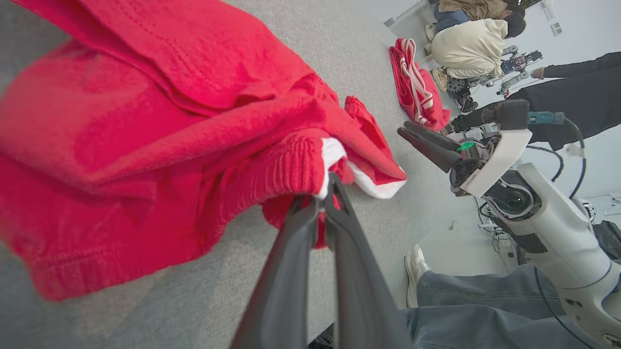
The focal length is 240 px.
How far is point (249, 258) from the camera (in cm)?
16.1
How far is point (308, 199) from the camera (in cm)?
8.8
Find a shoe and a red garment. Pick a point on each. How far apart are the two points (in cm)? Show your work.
Shoe: pixel (440, 78), depth ~ 222.5 cm
Red garment: pixel (117, 108), depth ~ 11.1 cm
Offset in the image plane ~ 156.6 cm
Depth offset = 222.5 - 11.1 = 211.4 cm
Distance = sqrt(offset in the image plane**2 + depth offset**2) = sqrt(156.6**2 + 211.4**2) = 263.1 cm
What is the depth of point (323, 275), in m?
0.211
